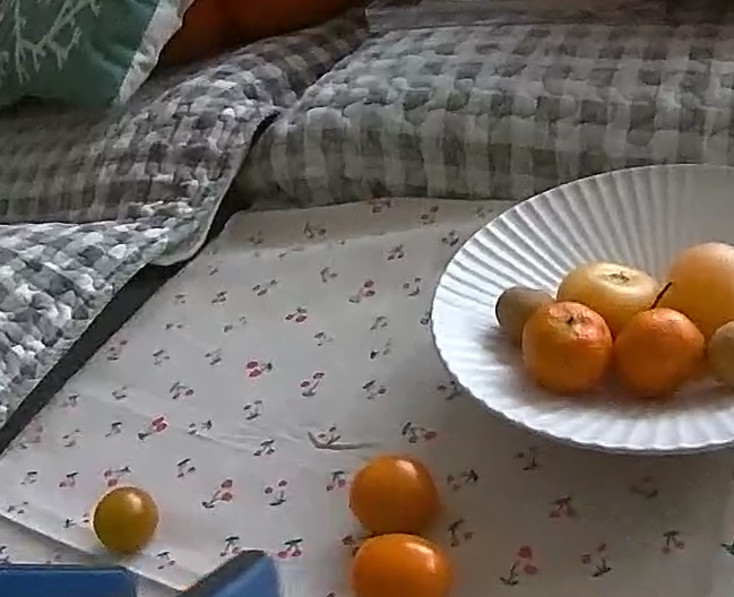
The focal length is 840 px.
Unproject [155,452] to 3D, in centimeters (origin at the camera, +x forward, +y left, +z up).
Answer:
(43.0, 11.3, -7.9)

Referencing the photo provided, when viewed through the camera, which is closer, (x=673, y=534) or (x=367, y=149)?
(x=673, y=534)

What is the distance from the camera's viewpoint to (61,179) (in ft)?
2.199

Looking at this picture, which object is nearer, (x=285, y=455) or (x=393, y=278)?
(x=285, y=455)

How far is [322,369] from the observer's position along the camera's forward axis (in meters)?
0.447

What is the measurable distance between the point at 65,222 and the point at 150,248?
0.162 m

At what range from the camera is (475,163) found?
20.86 inches

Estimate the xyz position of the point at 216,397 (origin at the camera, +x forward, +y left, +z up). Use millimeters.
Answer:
(452, 83, -52)

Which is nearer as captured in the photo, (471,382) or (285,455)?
(471,382)

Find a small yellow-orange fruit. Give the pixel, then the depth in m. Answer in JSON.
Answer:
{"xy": [124, 517], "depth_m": 0.368}

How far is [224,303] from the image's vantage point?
20.80 inches

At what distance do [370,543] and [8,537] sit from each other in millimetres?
218

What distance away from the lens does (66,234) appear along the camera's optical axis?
0.564 meters

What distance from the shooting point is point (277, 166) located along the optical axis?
59.4 centimetres

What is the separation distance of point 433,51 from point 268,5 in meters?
0.218

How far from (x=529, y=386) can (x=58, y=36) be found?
1.756 ft

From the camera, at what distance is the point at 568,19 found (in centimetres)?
59.1

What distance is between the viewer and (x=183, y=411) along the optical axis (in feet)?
1.479
